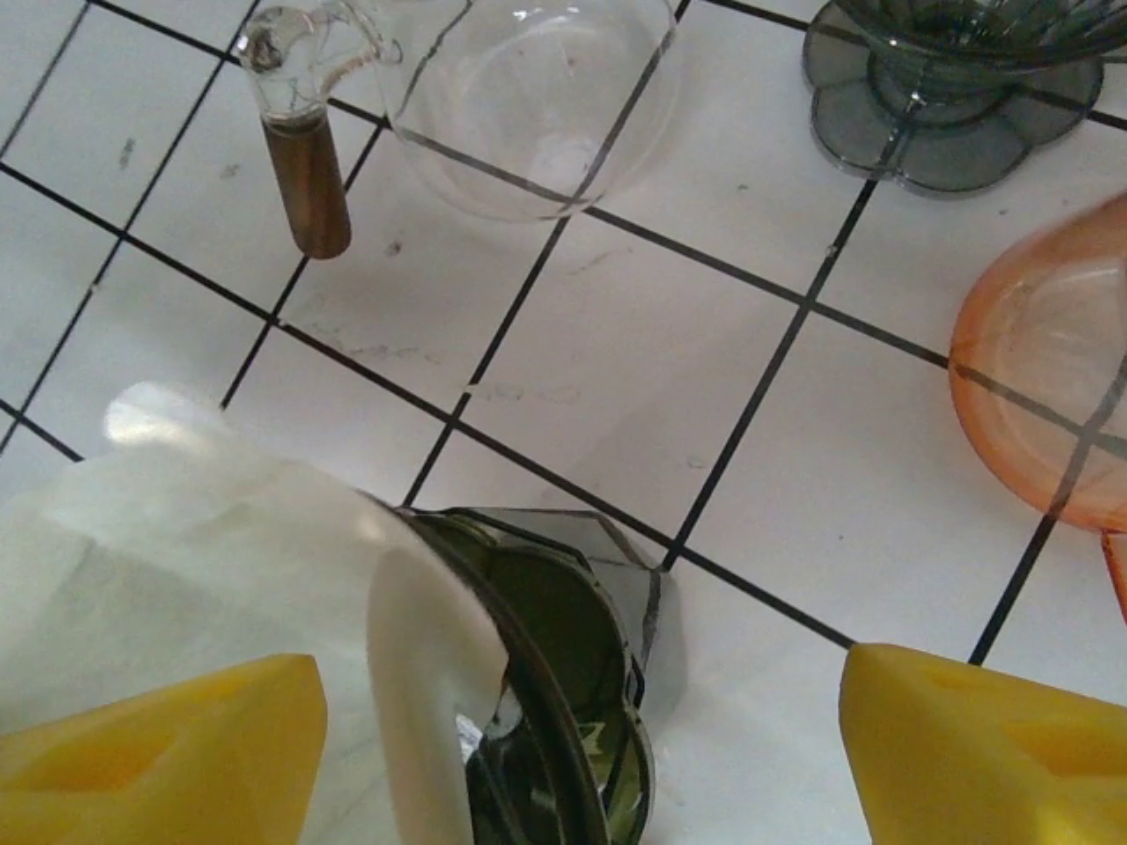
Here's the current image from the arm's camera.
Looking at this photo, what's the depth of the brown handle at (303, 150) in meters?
About 0.22 m.
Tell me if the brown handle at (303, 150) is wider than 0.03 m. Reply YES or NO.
NO
